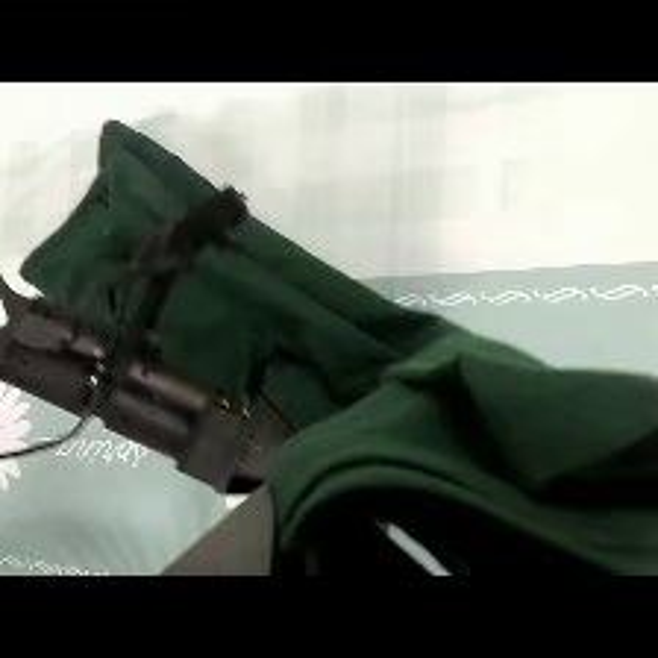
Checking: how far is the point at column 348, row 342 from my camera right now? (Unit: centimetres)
46.6 cm

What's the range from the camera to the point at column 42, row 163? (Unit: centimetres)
64.4 cm

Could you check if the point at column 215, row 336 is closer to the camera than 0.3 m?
No

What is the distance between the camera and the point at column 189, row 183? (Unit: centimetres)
55.4 cm

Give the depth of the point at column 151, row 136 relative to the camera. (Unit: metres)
0.593 m

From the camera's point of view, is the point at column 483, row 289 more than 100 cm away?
No

